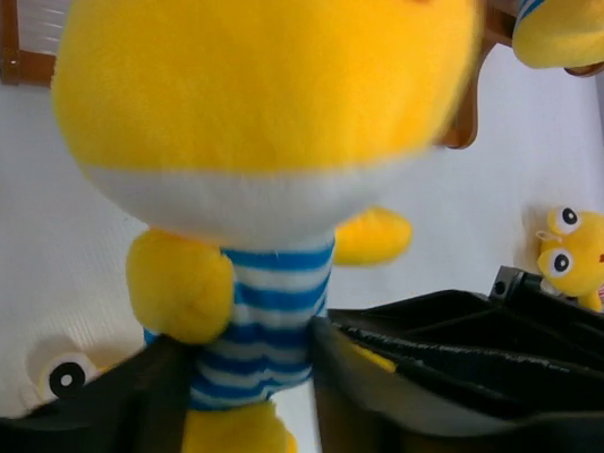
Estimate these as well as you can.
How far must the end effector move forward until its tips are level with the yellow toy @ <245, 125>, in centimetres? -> 0.6cm
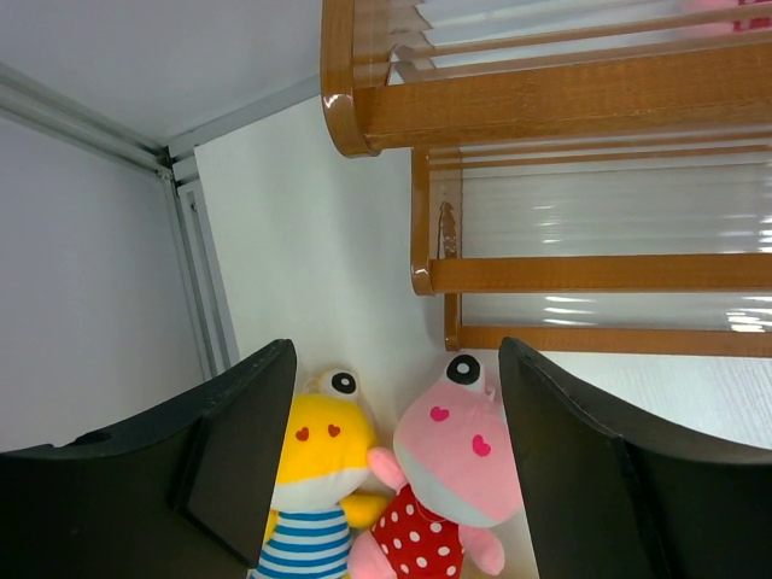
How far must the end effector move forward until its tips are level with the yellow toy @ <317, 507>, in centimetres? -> 3.1cm
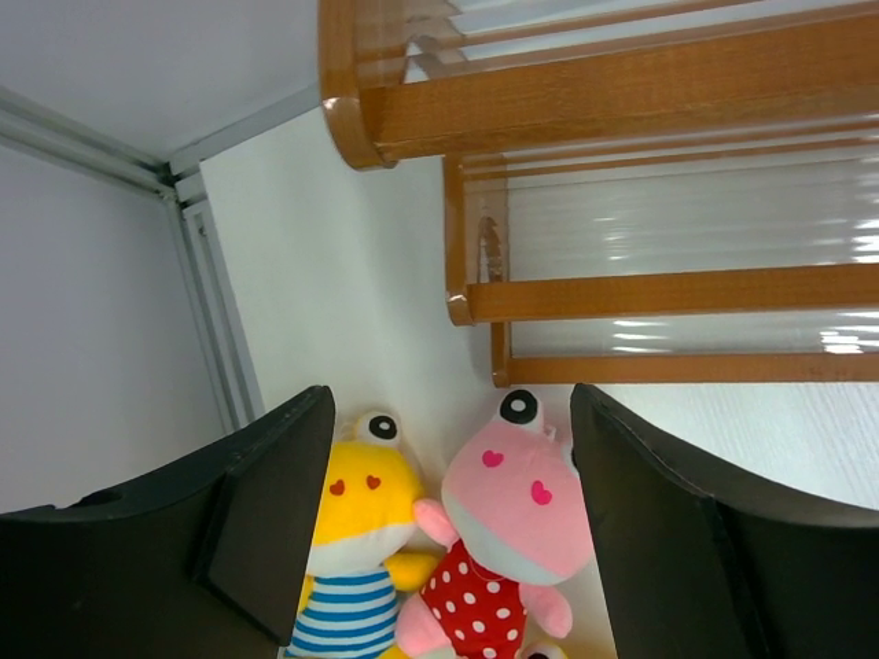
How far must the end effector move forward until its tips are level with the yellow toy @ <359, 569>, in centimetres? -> 3.6cm
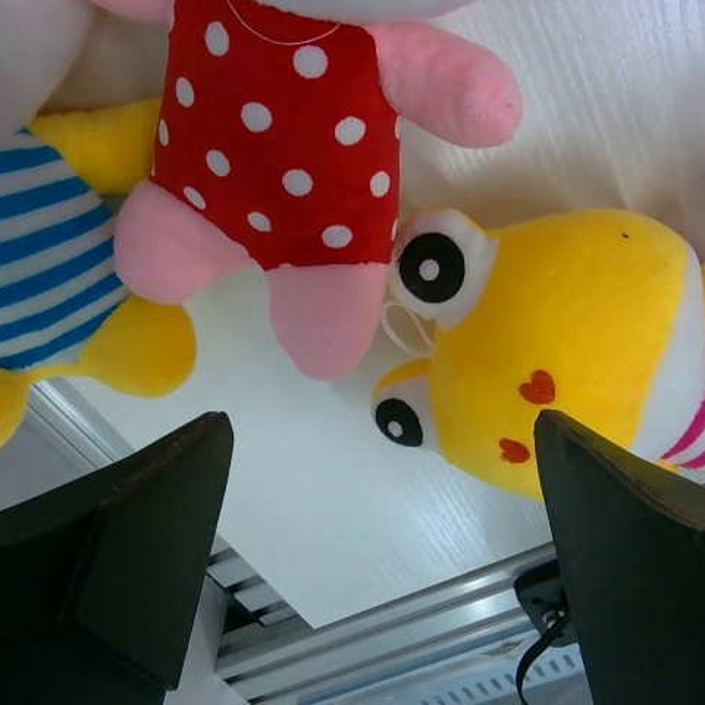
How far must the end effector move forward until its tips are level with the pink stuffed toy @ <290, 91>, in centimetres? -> 6.1cm
